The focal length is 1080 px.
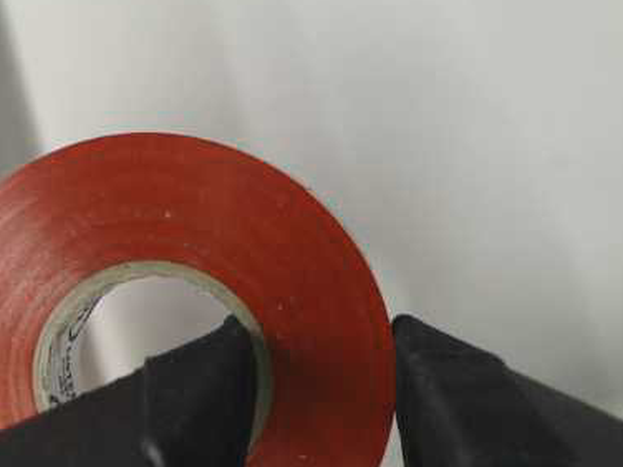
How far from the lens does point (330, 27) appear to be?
0.738ft

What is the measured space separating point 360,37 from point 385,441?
0.332 feet

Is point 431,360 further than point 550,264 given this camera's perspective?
No

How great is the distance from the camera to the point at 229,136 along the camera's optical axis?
0.222 m

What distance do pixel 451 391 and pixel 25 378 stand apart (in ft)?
0.224

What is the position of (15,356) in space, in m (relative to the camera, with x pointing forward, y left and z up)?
(0.155, 0.042, -0.018)

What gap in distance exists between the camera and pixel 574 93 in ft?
0.748

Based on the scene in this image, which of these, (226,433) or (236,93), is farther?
(236,93)

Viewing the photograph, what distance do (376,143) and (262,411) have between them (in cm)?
8.6

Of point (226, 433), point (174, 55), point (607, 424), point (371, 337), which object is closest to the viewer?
point (607, 424)

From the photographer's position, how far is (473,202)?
225 millimetres

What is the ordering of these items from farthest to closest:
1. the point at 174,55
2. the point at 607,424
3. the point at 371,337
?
the point at 174,55 → the point at 371,337 → the point at 607,424

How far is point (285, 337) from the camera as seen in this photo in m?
0.153

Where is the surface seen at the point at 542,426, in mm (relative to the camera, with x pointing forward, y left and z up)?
(104, -23, -19)

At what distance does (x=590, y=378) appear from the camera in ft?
0.740

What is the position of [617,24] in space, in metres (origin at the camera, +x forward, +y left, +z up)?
(0.229, -0.064, 0.044)

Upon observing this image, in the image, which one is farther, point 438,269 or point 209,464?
point 438,269

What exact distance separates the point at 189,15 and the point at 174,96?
0.055 feet

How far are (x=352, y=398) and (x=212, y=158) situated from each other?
1.55 inches

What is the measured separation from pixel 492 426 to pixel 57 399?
0.077 metres

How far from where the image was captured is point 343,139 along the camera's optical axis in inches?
8.82

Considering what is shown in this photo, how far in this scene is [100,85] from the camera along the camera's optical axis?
0.221 meters

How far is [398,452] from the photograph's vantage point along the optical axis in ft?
0.716
